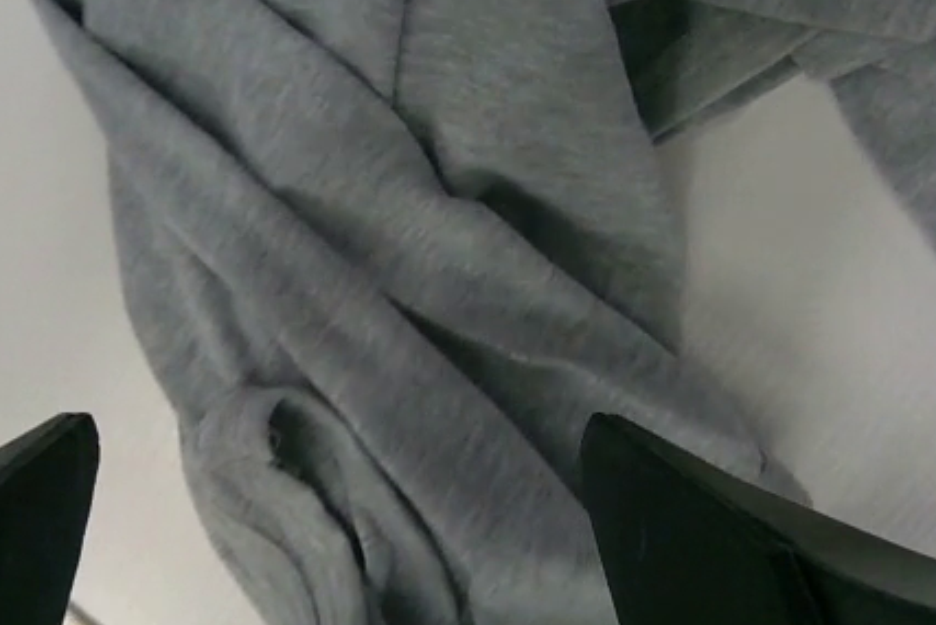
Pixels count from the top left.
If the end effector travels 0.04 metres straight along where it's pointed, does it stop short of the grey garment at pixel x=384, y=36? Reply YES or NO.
YES.
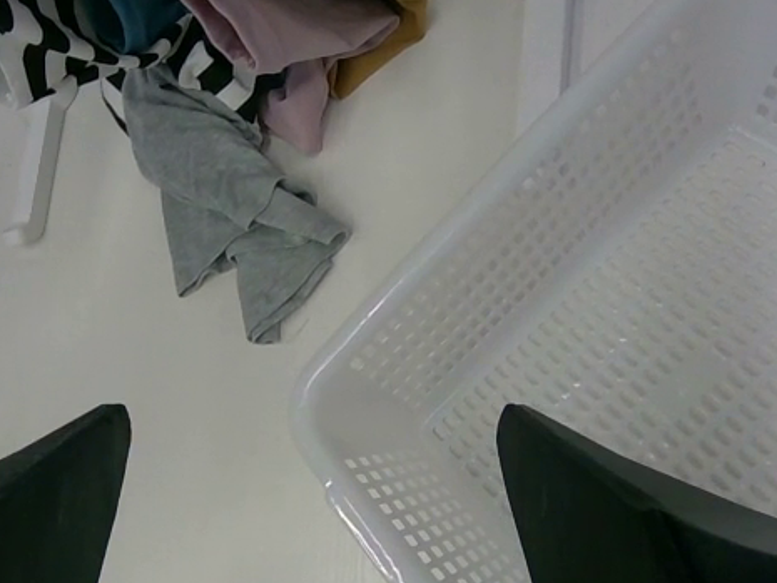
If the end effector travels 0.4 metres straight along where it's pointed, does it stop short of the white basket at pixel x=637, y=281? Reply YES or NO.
NO.
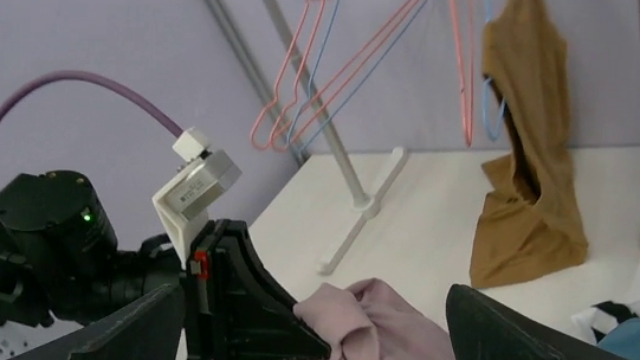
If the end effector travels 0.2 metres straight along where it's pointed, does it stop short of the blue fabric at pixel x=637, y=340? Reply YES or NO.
NO.
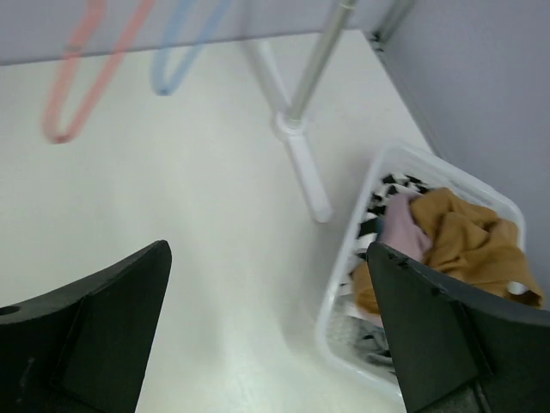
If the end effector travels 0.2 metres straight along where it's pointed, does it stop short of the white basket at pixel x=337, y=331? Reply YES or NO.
NO.
